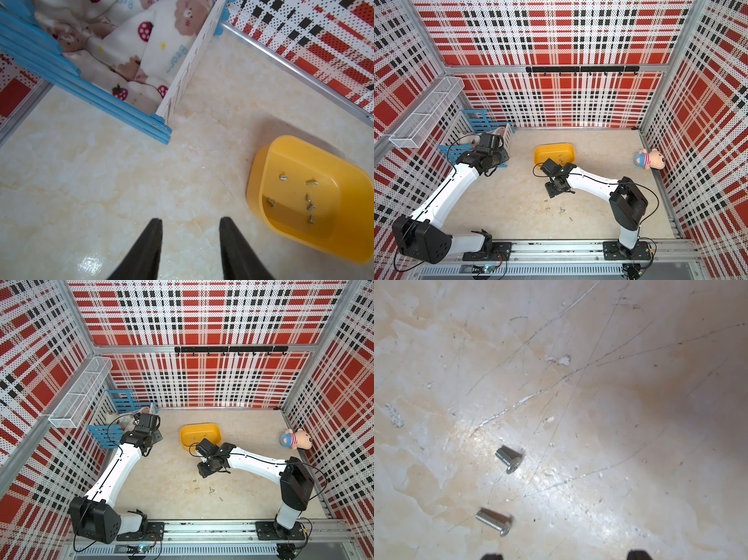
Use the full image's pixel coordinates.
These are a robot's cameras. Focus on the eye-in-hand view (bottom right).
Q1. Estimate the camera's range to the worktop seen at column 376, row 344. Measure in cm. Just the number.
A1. 17.8

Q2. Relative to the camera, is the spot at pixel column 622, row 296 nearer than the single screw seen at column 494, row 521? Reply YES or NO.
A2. YES

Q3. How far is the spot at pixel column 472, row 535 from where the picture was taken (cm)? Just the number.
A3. 19.4

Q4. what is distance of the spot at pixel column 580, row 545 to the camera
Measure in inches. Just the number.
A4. 7.2

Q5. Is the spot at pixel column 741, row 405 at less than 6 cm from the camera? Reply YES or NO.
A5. NO

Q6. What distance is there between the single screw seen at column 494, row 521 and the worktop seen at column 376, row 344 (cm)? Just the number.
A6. 13.1

